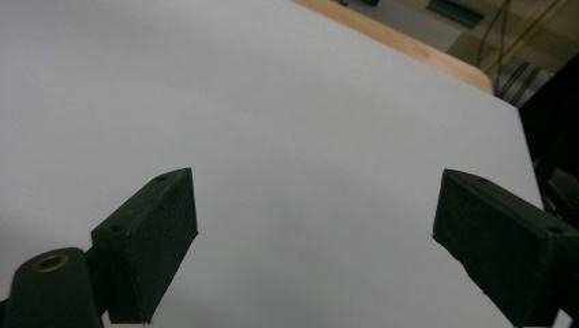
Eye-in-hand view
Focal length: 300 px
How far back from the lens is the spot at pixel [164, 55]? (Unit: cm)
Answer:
About 22.4 centimetres
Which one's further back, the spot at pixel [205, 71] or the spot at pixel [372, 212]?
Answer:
The spot at pixel [205, 71]
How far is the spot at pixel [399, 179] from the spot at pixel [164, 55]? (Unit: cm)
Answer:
About 19.7 centimetres
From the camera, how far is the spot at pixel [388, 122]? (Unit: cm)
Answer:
About 24.7 centimetres
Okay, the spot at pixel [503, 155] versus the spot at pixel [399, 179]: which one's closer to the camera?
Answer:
The spot at pixel [399, 179]
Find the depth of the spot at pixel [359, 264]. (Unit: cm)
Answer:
About 16.7 centimetres
